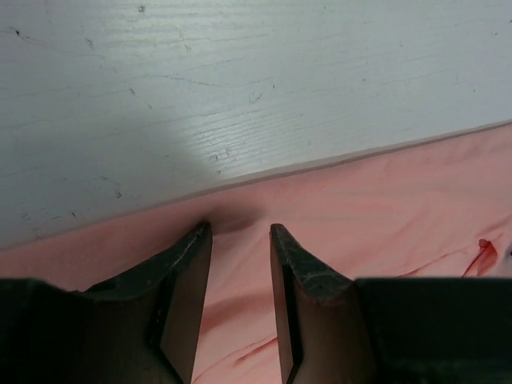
Does the cloth seen at (426, 210) lie left or right of the jaws?
Answer: Right
the depth at the cloth seen at (426, 210)?
Answer: Around 23.2 centimetres
